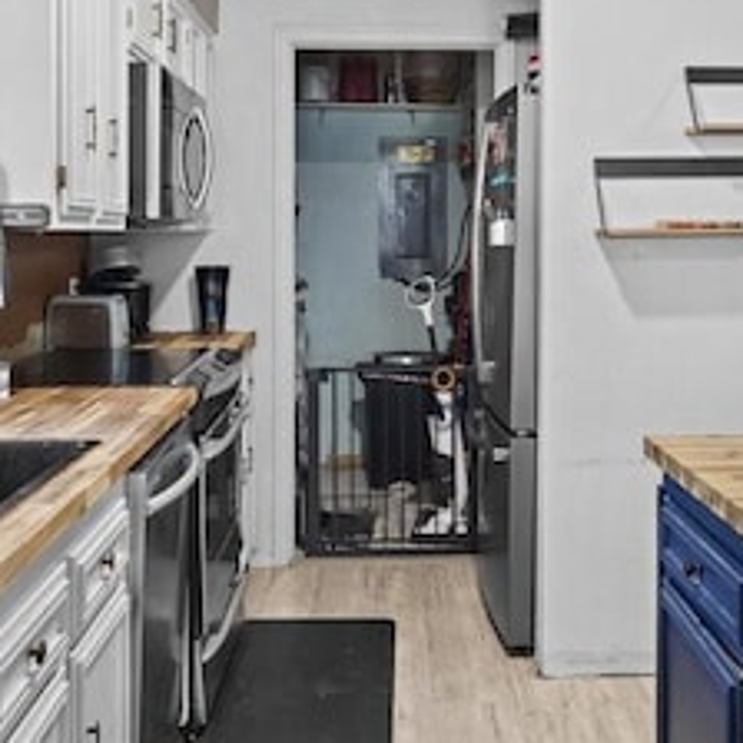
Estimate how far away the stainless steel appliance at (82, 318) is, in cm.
398.8
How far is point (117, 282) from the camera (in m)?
4.449
